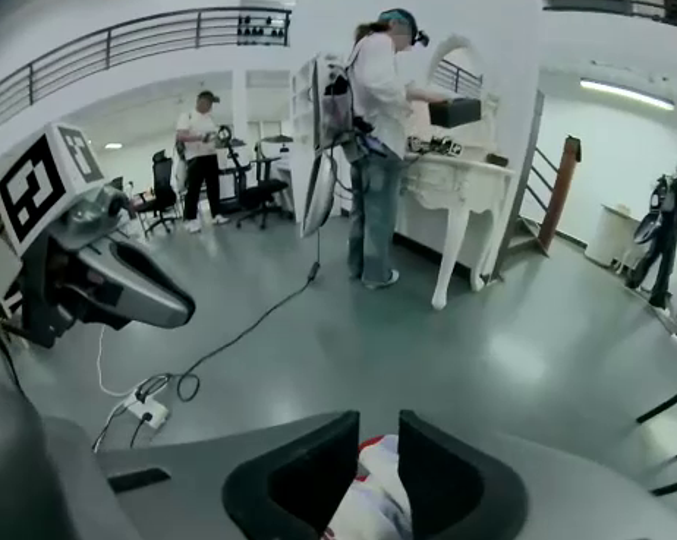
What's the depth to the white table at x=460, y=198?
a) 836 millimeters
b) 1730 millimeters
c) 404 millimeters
a
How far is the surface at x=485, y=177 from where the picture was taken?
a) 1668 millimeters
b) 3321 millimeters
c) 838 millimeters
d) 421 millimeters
c
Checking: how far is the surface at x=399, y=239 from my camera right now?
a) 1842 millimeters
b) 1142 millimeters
a
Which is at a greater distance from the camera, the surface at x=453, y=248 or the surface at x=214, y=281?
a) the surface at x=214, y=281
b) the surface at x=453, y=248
a
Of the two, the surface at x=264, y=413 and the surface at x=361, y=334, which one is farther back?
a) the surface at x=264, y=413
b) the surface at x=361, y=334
b
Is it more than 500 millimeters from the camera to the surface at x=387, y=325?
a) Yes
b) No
a
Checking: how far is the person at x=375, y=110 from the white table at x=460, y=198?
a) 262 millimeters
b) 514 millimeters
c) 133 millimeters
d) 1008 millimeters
b
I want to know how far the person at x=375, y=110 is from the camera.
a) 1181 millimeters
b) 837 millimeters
b
